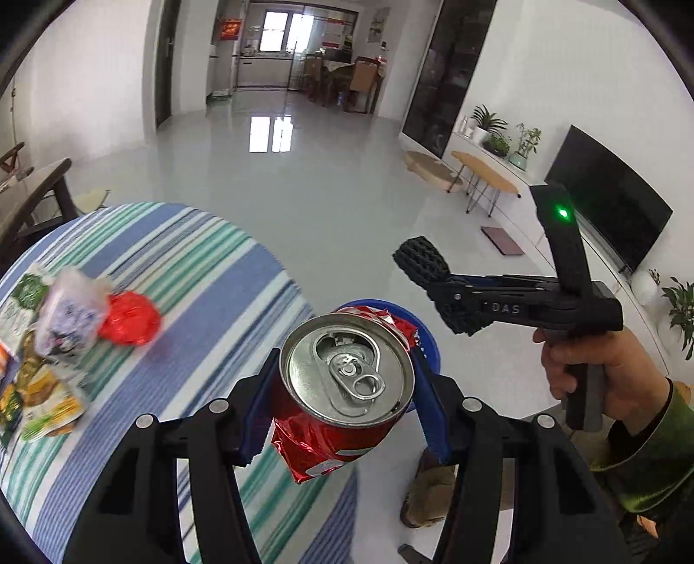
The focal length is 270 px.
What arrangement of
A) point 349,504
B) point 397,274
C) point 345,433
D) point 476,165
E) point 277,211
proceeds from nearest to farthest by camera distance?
point 345,433
point 349,504
point 397,274
point 277,211
point 476,165

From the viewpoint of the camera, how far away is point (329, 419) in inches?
3.31

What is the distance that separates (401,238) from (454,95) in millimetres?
1753

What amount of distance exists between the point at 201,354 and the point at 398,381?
0.607ft

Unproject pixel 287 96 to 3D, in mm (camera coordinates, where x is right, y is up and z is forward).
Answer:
(-1011, 3348, 3592)

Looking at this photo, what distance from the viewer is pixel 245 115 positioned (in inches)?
94.14

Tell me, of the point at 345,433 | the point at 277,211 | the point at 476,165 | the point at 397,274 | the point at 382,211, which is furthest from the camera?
the point at 476,165

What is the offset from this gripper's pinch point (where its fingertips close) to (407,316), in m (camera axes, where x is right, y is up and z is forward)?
(0.135, -0.020, 0.446)

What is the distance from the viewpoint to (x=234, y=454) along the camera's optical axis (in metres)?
0.059

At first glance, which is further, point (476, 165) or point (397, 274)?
point (476, 165)

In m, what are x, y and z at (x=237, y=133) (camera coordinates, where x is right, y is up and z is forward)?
(-0.965, 1.391, 1.912)

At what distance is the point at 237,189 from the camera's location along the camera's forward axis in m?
1.272

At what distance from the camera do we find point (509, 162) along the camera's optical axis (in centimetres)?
156.7

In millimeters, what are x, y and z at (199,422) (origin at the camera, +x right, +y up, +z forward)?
(-44, -40, 65)

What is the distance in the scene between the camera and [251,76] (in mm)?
3689

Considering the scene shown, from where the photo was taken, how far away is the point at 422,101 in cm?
214.6

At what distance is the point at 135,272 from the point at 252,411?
0.285 m

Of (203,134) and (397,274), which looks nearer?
(397,274)

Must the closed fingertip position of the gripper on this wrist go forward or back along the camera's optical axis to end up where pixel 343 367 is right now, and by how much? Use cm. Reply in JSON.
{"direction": "back", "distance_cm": 3.1}

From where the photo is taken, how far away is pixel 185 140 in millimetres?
1720

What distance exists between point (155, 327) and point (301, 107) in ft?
12.445

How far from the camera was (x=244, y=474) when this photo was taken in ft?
0.492

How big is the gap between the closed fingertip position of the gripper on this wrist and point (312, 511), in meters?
0.125

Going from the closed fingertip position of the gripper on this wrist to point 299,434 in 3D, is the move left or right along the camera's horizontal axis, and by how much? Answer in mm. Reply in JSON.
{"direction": "left", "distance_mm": 19}

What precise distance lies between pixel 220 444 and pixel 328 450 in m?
0.050

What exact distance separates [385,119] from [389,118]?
18.0 cm
